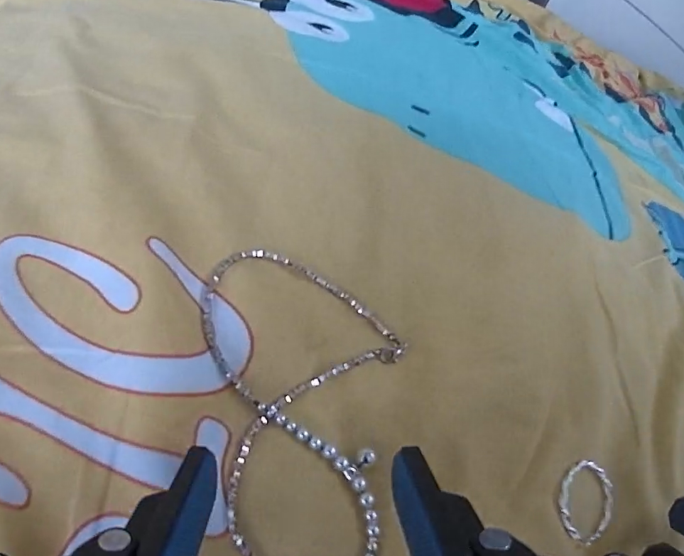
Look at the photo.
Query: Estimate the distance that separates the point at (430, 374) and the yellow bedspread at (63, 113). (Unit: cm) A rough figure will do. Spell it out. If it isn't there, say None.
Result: Twenty-two centimetres.
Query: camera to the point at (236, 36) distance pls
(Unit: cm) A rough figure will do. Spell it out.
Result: Twenty-eight centimetres.
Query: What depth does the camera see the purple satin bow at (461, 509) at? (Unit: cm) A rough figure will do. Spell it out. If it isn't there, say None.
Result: None
